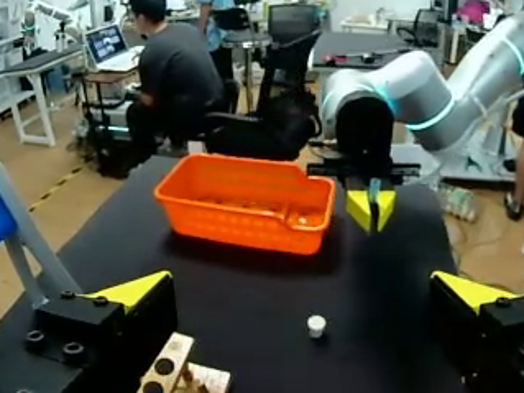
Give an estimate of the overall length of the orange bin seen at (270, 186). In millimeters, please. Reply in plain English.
The maximum extent of the orange bin seen at (270, 186) is roughly 321 mm.
